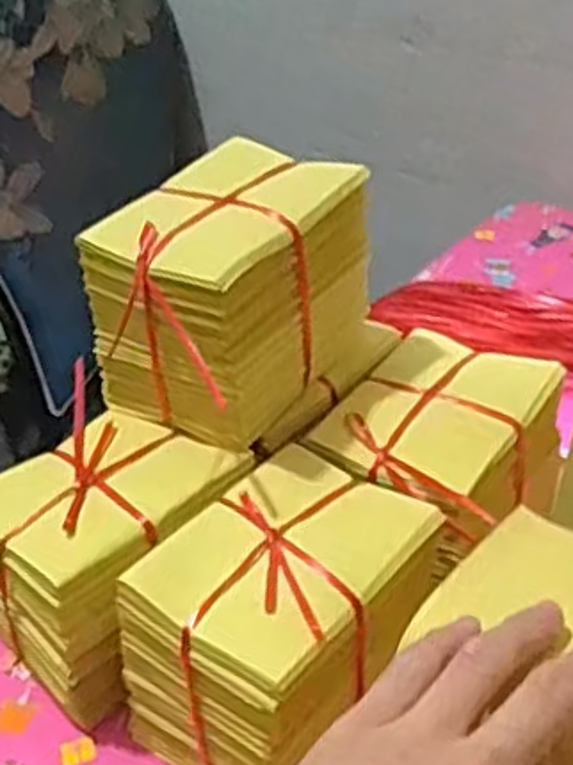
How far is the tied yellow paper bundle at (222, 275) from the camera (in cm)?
66.9
